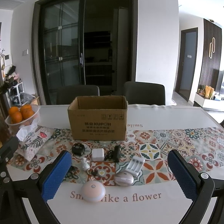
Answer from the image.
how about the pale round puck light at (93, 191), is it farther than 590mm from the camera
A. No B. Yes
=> A
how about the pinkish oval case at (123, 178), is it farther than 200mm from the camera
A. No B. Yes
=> B
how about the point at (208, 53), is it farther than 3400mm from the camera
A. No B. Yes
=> A
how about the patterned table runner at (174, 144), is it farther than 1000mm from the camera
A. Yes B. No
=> B
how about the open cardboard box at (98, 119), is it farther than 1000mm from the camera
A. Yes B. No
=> B
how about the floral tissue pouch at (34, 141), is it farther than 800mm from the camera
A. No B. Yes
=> A
